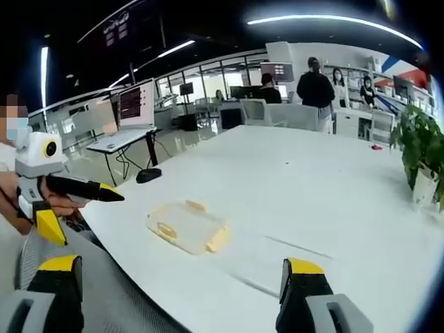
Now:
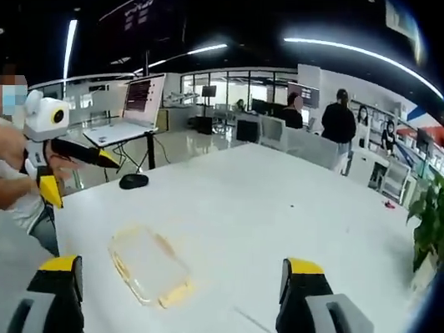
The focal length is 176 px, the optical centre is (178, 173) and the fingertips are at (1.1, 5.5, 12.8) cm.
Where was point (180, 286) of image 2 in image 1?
[220, 230]
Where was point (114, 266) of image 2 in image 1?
[158, 236]
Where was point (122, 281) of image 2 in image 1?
[169, 245]
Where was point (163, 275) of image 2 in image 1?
[203, 229]
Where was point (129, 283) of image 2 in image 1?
[177, 243]
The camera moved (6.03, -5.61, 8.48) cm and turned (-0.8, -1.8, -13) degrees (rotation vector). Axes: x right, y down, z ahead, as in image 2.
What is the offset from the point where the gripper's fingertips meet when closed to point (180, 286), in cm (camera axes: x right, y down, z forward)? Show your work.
In image 1: (220, 230)
Lens distortion: too large to triangulate
Depth by eye ≈ 25.3 cm
Right of the camera ≈ 0.3 cm
Down from the camera ≈ 19.0 cm
Offset = (right, down, depth) - fingertips = (0.3, 19.0, 25.3) - (1.1, 5.5, 12.8) = (-0.8, 13.5, 12.5) cm
Between the fingers? no
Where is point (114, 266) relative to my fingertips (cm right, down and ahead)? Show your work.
In image 1: (158, 236)
Lens distortion: too large to triangulate
Depth by eye ≈ 28.3 cm
Right of the camera ≈ -12.1 cm
Down from the camera ≈ 17.6 cm
Offset = (right, down, depth) - fingertips = (-12.1, 17.6, 28.3) - (1.1, 5.5, 12.8) = (-13.2, 12.1, 15.5) cm
Between the fingers? no
